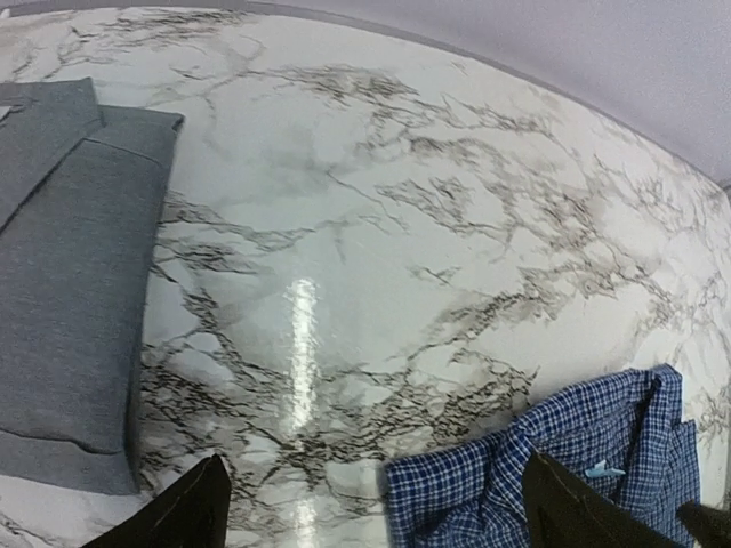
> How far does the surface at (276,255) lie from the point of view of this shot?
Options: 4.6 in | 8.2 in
8.2 in
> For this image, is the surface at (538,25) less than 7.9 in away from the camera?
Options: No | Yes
No
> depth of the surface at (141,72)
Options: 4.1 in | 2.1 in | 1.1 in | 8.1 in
8.1 in
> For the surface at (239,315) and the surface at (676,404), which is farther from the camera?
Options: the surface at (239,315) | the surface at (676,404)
the surface at (676,404)
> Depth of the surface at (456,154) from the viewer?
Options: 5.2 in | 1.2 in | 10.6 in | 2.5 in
10.6 in
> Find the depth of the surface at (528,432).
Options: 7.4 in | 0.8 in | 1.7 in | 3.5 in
7.4 in
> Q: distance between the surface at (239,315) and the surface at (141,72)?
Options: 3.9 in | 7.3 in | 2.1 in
7.3 in
